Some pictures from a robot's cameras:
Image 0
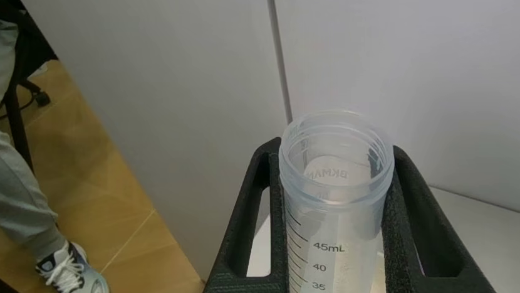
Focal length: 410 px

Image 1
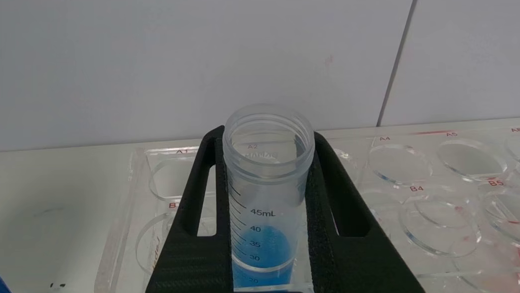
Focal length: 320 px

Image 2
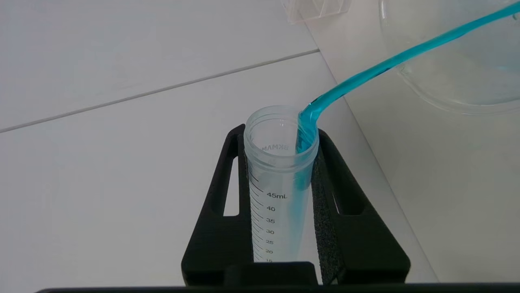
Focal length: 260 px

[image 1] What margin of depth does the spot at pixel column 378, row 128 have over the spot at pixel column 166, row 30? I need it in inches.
2.9 inches
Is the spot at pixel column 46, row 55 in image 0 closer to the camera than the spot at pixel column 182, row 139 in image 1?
no
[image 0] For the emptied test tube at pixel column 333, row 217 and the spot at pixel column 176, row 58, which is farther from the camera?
the spot at pixel column 176, row 58
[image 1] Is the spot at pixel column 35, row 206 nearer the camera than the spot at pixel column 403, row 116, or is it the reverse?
the spot at pixel column 35, row 206
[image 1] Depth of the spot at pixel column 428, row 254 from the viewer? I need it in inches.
8.5 inches
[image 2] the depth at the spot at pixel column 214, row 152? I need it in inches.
14.0 inches
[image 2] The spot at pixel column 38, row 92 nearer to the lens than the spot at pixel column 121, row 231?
no
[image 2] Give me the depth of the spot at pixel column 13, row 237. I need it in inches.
12.4 inches
